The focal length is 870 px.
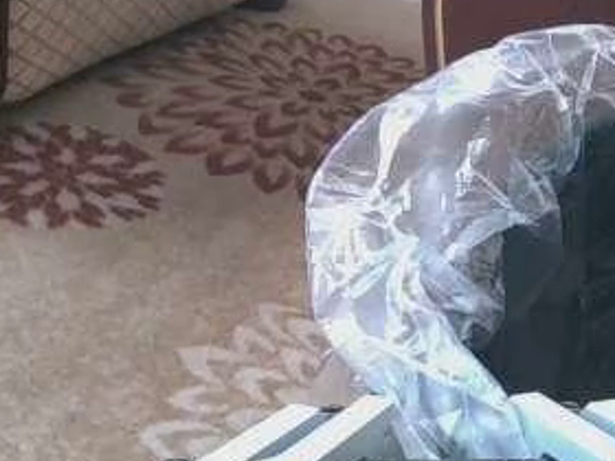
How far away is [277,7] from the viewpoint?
1.504 meters

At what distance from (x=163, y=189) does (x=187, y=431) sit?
34.8cm

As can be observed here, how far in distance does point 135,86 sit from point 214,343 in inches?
19.67

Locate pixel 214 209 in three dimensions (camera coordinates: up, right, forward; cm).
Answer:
(2.3, -9.8, 93.8)

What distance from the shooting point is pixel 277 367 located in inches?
29.48

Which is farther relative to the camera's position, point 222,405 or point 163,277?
point 163,277

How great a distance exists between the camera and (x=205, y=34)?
1.347m

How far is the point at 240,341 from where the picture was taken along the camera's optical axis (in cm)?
76.8

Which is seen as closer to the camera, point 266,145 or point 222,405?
point 222,405

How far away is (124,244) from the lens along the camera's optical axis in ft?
2.797

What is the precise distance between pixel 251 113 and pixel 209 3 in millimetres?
234

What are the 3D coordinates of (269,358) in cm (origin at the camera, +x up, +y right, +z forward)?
(-11.0, -3.1, 75.5)

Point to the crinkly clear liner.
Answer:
(418, 244)

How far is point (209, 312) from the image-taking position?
0.791 meters

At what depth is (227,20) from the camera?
1.411 metres

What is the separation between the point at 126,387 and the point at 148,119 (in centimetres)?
46.1

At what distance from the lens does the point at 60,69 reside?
1004mm
